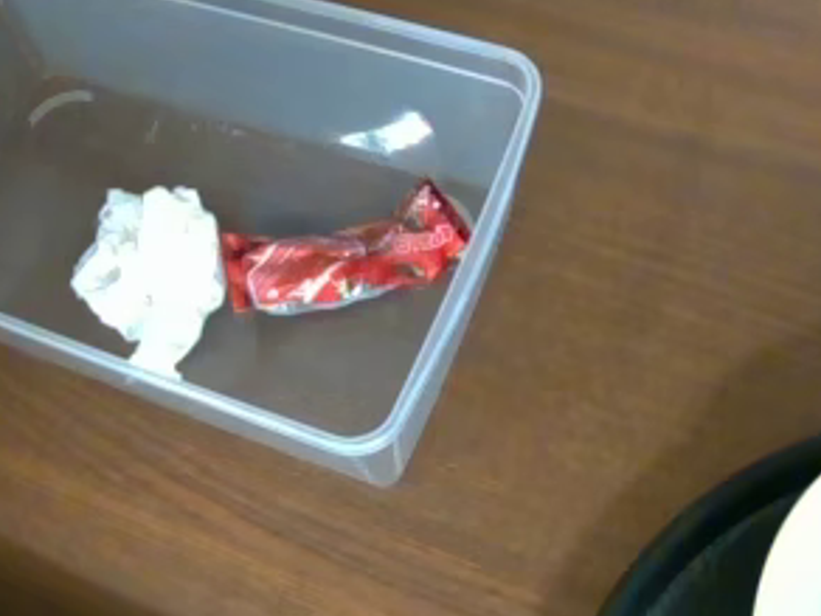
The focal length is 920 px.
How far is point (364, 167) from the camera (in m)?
0.479
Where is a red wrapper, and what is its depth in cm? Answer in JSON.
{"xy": [327, 271], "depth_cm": 43.0}
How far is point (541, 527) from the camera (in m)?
0.401
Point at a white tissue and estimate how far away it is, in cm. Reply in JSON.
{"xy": [147, 282], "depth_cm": 44.4}
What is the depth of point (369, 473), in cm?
39.3
